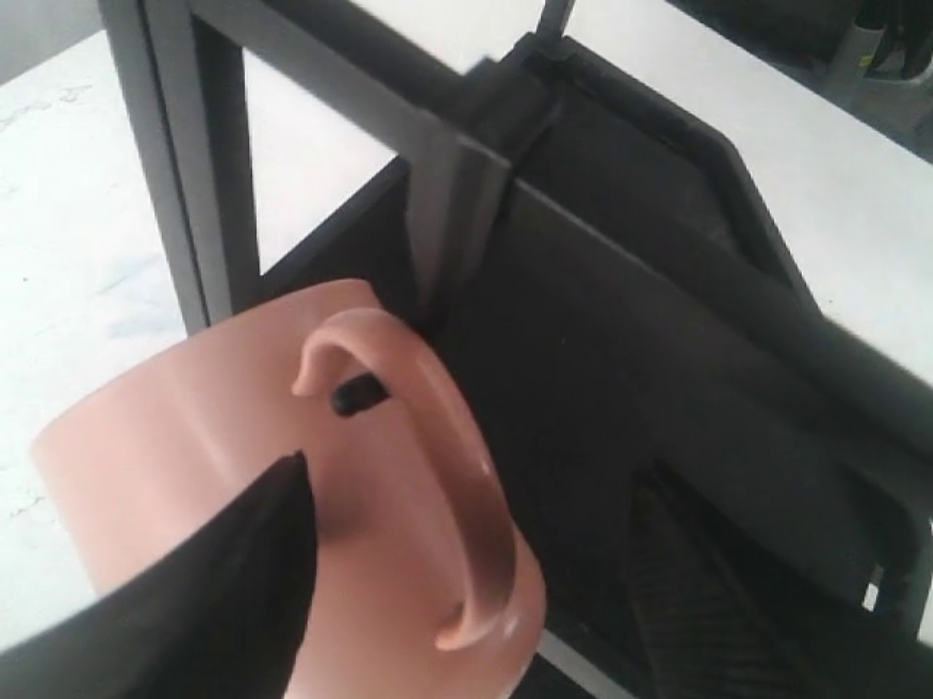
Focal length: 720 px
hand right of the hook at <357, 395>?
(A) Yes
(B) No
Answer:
(A)
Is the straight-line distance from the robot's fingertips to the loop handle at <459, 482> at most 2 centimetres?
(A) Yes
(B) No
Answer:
(A)
